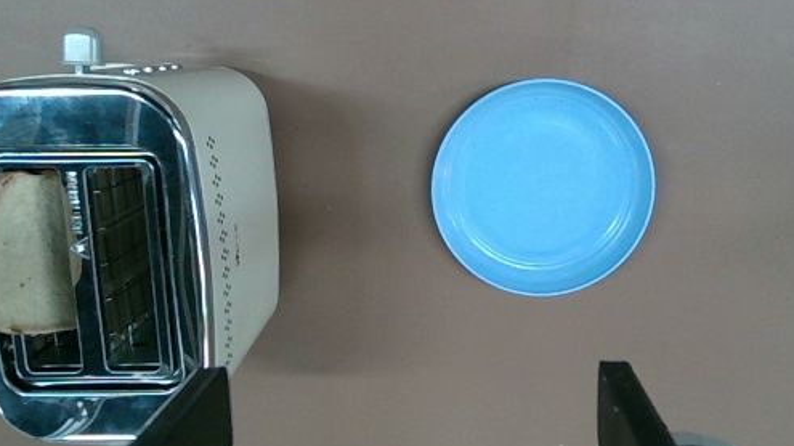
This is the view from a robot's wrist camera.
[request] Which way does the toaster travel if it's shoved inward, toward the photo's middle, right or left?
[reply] right
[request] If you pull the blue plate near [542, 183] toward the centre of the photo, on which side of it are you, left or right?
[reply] left
